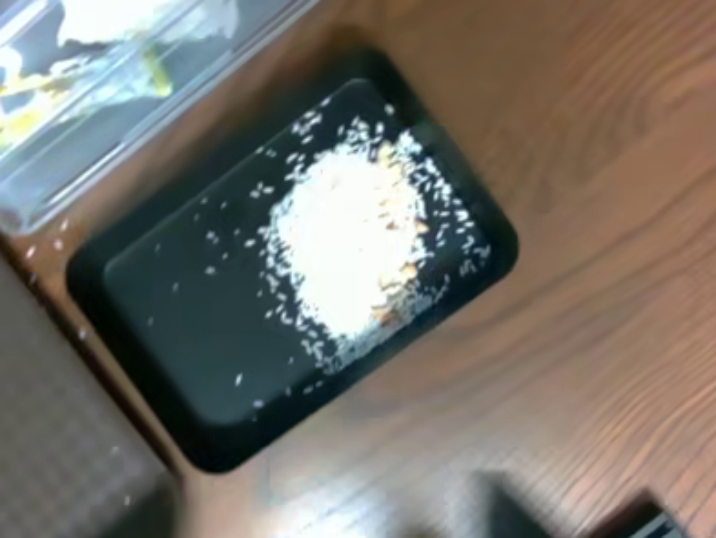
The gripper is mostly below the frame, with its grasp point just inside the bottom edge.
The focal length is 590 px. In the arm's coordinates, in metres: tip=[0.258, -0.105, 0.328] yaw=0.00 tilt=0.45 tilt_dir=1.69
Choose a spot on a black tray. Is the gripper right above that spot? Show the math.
Black tray: pixel (188, 334)
Going straight down, the gripper lands at: (352, 361)
Offset right in the picture ≈ -0.121 m
Offset up in the picture ≈ 0.018 m
Picture right, in the arm's axes = (cos(yaw), sin(yaw)) = (cos(0.00), sin(0.00)) = (1.000, 0.000)
Picture up, in the arm's axes = (-sin(yaw), cos(yaw)) = (0.000, 1.000)
Move = offset right × picture right + offset up × picture up = -0.121 × (1.000, 0.000) + 0.018 × (0.000, 1.000) = (-0.121, 0.018) m
Goal = tip + move = (0.258, -0.105) + (-0.121, 0.018) = (0.137, -0.087) m
Distance to move = √((-0.121)² + 0.018²) = 0.122 m
Lined up (within 0.02 m)? 0.122 ≥ 0.02, so no
